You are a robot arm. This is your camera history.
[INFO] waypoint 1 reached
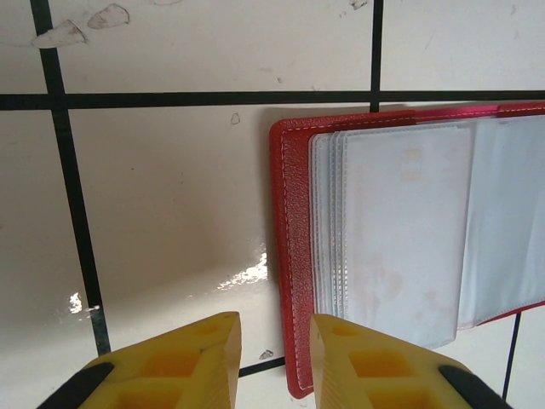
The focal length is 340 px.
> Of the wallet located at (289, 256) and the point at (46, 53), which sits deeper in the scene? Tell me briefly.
The wallet located at (289, 256) sits farther back.
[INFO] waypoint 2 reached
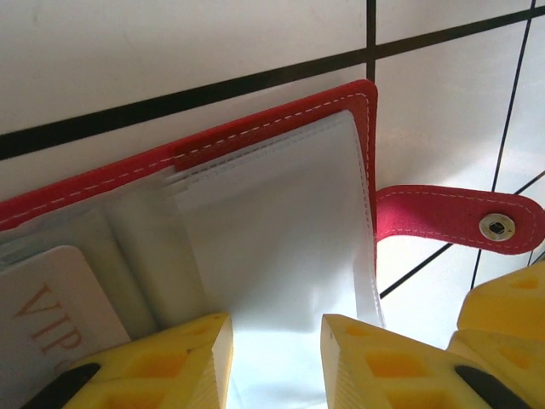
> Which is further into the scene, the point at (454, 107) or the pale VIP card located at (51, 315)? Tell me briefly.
The point at (454, 107) is more distant.
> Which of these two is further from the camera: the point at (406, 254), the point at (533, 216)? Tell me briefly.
The point at (406, 254), I'd say.
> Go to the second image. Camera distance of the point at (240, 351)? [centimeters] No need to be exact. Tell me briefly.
I'd estimate 10 centimetres.
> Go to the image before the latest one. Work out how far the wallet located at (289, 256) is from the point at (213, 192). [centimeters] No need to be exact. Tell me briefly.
Straight line: 3 centimetres.
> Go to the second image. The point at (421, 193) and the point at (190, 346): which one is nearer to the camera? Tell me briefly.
The point at (190, 346) sits closer.
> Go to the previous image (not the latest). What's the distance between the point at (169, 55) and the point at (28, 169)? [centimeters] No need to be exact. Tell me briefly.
Looks like 5 centimetres.
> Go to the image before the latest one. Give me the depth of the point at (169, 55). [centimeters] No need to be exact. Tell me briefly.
9 centimetres, roughly.
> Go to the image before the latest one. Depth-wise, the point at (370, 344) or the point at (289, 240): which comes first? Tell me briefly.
Pretty sure it's the point at (370, 344).
